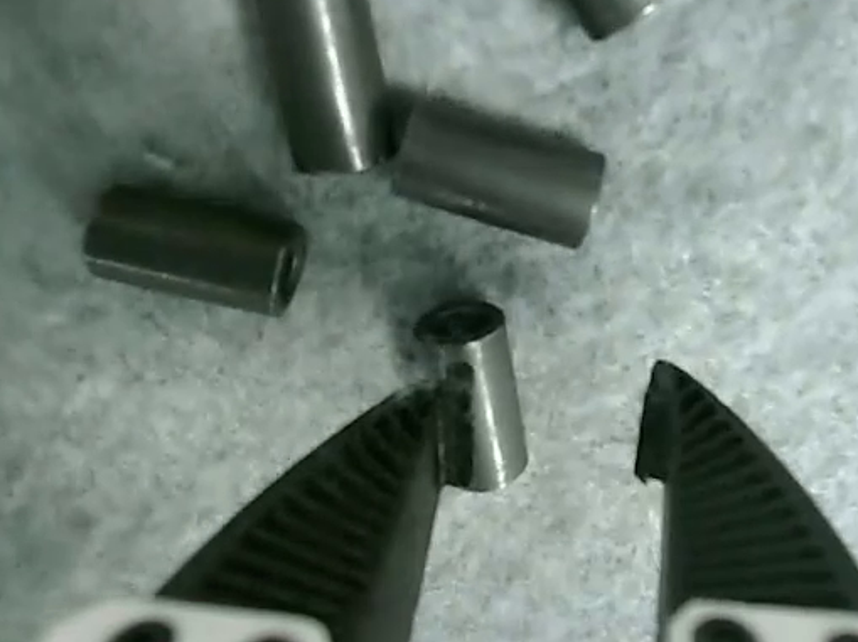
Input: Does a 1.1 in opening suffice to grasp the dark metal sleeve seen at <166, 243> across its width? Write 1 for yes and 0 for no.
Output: 1
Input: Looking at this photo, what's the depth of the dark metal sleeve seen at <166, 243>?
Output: 0.131 m
